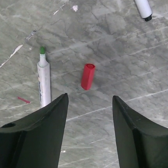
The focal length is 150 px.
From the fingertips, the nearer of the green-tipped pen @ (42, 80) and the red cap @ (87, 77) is the red cap.
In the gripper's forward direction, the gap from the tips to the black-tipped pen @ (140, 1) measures 6 centimetres.
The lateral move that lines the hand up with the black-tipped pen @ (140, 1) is 4 centimetres to the right.
